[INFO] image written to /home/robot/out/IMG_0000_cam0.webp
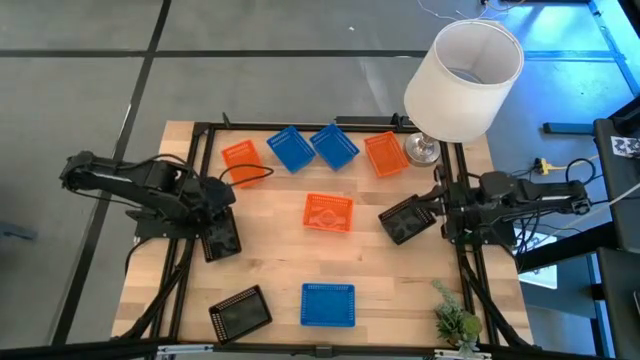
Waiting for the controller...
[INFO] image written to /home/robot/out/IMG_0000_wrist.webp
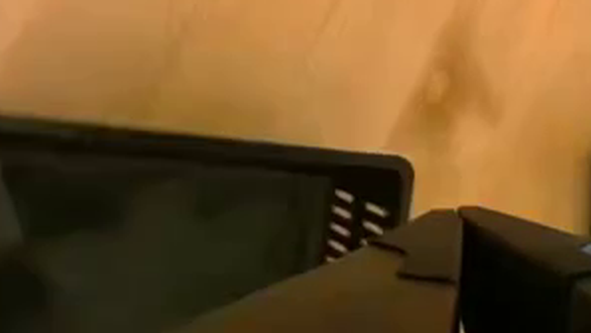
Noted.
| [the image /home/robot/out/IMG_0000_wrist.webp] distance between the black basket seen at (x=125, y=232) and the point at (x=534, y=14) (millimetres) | 207 |
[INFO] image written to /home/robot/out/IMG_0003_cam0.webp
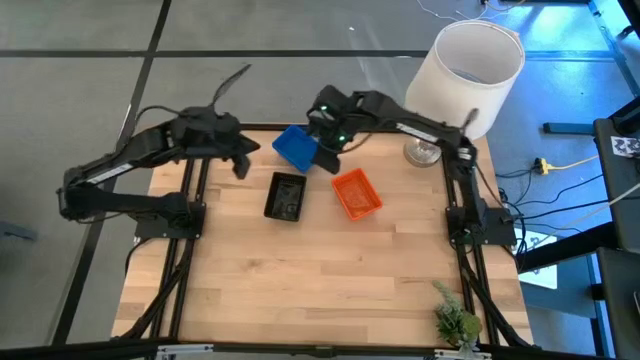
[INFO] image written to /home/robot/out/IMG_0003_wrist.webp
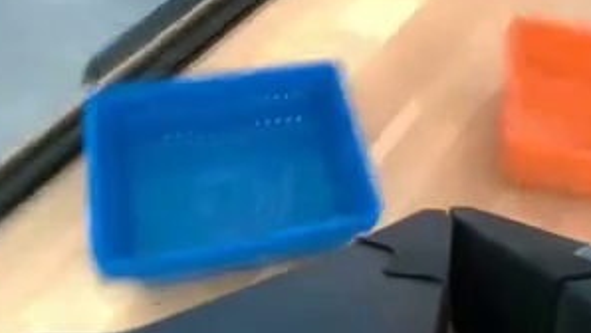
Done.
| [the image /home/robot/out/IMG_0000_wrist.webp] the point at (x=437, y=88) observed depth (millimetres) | 284 |
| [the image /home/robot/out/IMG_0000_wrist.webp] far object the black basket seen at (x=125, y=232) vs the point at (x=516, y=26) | point at (x=516, y=26) |
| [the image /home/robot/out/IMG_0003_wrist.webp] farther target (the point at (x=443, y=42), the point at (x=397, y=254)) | point at (x=443, y=42) |
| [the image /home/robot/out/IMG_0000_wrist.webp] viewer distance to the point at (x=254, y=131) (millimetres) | 261 |
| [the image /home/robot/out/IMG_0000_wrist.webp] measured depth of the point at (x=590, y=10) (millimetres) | 306 |
